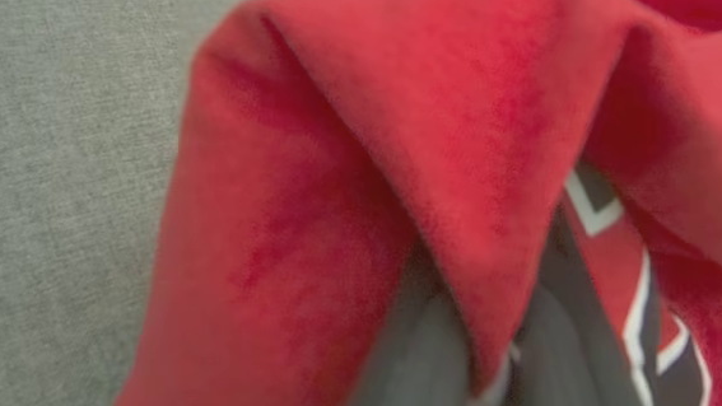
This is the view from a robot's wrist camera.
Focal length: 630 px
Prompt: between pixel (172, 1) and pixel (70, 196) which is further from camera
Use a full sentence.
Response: Of pixel (172, 1) and pixel (70, 196), the more remote from the camera is pixel (172, 1).

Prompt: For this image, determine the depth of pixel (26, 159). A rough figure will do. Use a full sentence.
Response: The range from the camera to pixel (26, 159) is 0.18 m.

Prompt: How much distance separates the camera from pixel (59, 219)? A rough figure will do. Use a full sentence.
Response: The camera sees pixel (59, 219) at a depth of 0.17 m.

